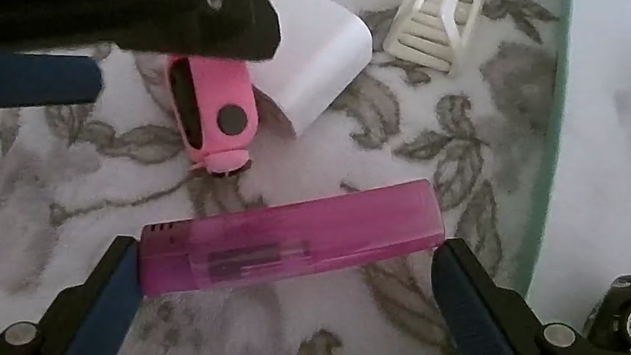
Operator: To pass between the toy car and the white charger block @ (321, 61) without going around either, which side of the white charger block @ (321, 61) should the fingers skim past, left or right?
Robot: right
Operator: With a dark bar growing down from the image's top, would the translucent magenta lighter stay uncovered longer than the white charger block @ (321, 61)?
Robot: yes
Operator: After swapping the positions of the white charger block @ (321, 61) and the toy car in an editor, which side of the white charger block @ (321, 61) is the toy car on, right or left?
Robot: left
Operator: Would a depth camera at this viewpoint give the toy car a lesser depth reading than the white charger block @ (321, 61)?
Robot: yes
